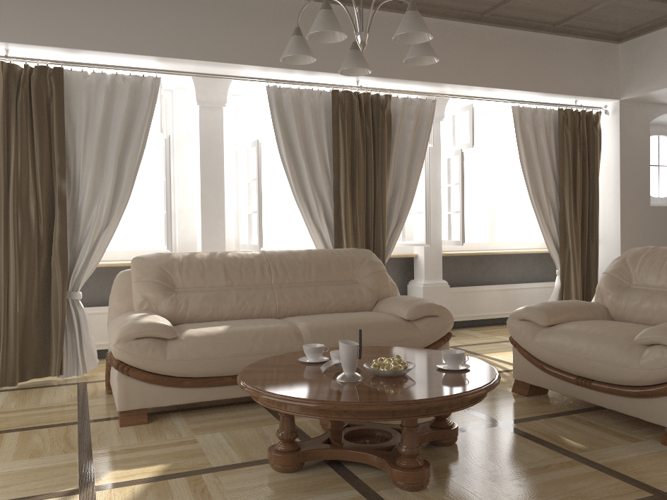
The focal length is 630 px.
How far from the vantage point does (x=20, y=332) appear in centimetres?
432

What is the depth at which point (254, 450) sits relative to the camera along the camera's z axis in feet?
9.61

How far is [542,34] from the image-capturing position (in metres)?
5.83

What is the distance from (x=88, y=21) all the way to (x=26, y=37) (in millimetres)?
417

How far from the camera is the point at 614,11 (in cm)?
540

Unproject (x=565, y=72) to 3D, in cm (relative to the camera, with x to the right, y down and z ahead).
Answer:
(221, -169, 593)

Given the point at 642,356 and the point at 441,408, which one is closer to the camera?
the point at 441,408

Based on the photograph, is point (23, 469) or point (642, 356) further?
point (642, 356)

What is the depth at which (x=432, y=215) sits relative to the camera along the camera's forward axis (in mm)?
6020

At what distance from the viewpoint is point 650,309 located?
3533 mm

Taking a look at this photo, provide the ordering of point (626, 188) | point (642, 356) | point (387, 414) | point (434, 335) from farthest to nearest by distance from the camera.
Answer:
point (626, 188) > point (434, 335) > point (642, 356) > point (387, 414)

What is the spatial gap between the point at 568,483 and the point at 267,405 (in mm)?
1237

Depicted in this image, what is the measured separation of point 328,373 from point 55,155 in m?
2.78

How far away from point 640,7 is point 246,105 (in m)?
3.51

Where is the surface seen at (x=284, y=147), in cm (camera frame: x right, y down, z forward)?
(-40, -83, 505)

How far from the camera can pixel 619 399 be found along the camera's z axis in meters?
3.16

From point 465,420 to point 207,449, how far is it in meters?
1.35

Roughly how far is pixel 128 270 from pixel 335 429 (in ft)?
6.46

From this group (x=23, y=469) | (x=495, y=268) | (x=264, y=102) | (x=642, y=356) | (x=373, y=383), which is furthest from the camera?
(x=495, y=268)

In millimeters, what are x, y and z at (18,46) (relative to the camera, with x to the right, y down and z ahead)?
(-2124, -1371, 4242)

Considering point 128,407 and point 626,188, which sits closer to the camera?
point 128,407

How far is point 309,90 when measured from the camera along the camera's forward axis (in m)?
5.14

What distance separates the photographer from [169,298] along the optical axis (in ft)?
12.8
